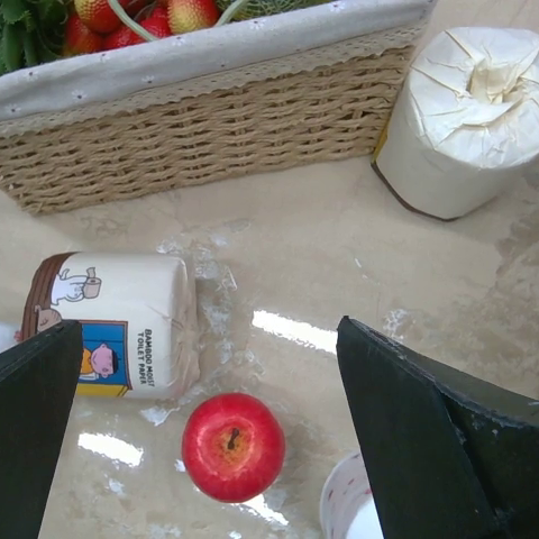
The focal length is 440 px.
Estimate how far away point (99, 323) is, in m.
0.306
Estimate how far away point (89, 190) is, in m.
0.414
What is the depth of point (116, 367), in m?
0.306
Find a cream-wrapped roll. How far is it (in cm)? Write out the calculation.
Pixel: (131, 302)
Edges: (109, 396), (113, 254)
Span in the image = √((113 − 109)² + (396 − 254)²) = 142 px
Physical span ≈ 10.4 cm
Distance = focal length × physical span / span in the image = 440 × 10.4 / 142 = 32.2 cm
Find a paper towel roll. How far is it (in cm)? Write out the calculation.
Pixel: (478, 107)
Edges: (414, 61), (520, 171)
Span in the image = √((520 − 414)² + (171 − 61)²) = 153 px
Physical span ≈ 10.7 cm
Distance = focal length × physical span / span in the image = 440 × 10.7 / 153 = 30.8 cm
